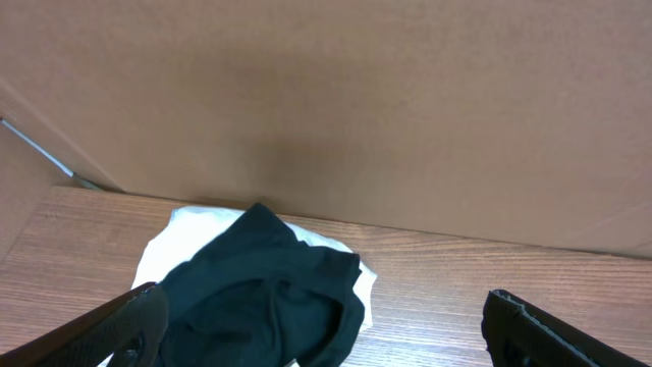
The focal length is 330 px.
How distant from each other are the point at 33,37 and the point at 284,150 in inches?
8.65

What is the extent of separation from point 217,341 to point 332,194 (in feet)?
0.71

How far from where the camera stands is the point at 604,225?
0.45 meters

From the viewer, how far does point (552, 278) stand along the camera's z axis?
0.50 meters

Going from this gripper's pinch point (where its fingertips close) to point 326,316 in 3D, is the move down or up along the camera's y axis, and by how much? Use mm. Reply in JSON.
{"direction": "down", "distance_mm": 102}

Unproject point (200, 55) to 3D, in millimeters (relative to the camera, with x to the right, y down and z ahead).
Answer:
(-95, -97, 247)

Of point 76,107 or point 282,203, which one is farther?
point 282,203

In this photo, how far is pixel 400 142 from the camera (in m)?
0.32

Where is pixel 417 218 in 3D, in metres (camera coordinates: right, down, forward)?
(0.131, 0.050, 0.484)

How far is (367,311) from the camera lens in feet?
1.48

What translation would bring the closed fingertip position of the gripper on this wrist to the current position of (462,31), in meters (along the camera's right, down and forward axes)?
(0.086, -0.130, 0.113)

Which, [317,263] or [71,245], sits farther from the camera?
[71,245]

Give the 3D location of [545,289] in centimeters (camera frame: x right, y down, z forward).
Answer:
(32.9, 15.8, 49.4)

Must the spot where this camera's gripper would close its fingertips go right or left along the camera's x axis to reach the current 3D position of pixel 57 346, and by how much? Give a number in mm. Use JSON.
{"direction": "left", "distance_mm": 48}

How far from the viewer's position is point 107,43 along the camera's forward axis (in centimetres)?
24.6

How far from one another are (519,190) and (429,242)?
0.578ft

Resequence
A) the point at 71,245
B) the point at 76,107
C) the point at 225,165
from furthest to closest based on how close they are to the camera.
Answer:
the point at 71,245, the point at 225,165, the point at 76,107

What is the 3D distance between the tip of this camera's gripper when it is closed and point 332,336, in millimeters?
273

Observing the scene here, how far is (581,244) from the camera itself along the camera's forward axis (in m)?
0.51

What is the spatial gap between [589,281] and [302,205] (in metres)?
0.46

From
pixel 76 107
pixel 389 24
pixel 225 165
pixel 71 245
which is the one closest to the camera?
pixel 389 24

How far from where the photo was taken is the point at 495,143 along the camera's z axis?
0.31m

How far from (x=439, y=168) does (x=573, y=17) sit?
0.599 feet

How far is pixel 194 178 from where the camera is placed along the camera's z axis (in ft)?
1.45

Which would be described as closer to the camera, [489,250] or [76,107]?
[76,107]

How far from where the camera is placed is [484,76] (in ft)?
0.78

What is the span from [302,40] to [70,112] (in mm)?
268
